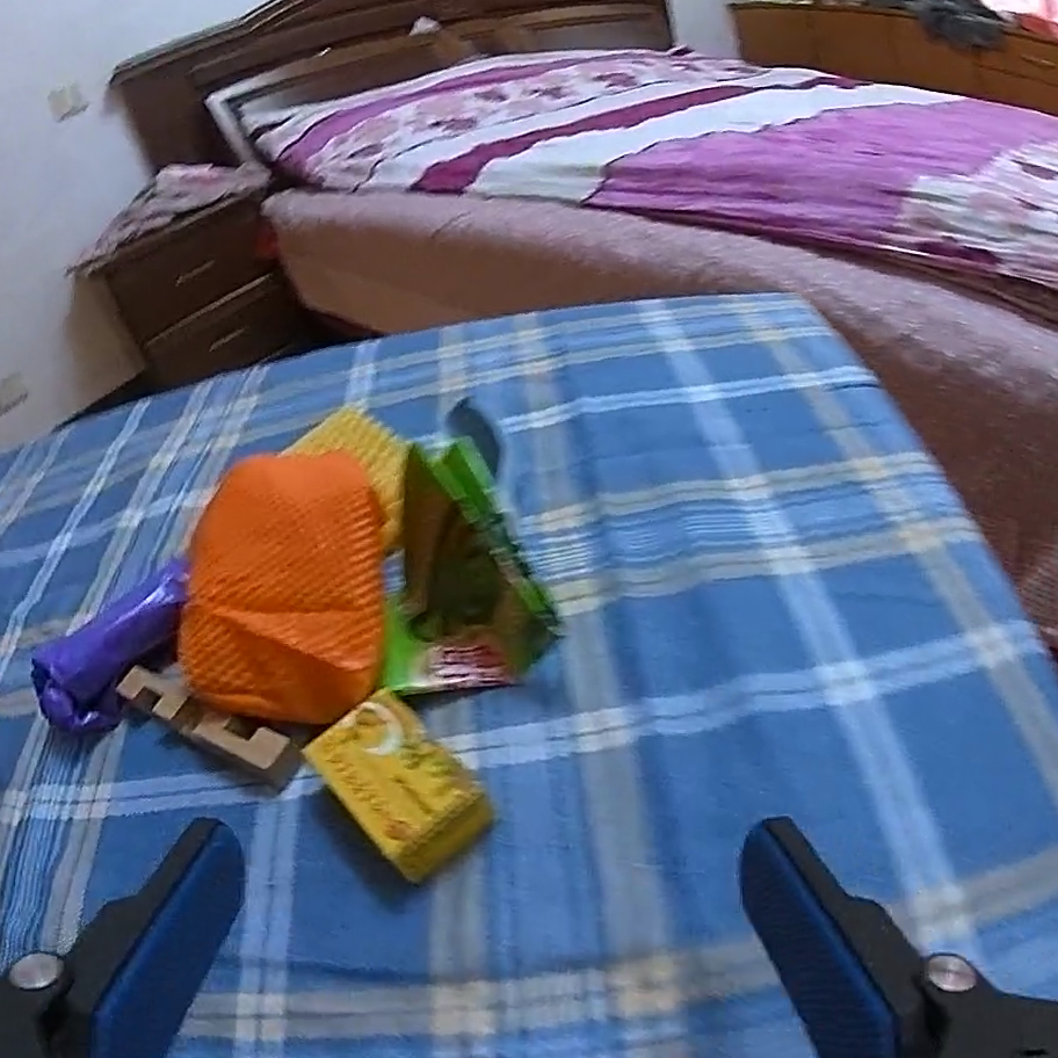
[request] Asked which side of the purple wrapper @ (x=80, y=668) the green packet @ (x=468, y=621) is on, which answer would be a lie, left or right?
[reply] left
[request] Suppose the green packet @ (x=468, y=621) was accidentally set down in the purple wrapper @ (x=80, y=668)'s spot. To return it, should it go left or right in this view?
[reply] right
